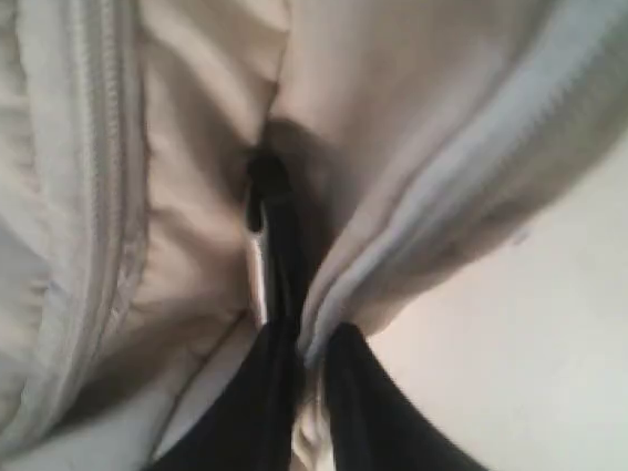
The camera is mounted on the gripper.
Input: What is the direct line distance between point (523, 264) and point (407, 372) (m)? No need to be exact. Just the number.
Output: 0.05
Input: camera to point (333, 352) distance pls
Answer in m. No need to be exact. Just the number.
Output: 0.10
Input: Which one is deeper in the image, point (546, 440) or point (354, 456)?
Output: point (546, 440)
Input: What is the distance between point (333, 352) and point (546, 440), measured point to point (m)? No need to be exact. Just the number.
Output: 0.11
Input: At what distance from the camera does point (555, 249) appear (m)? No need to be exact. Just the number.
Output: 0.15
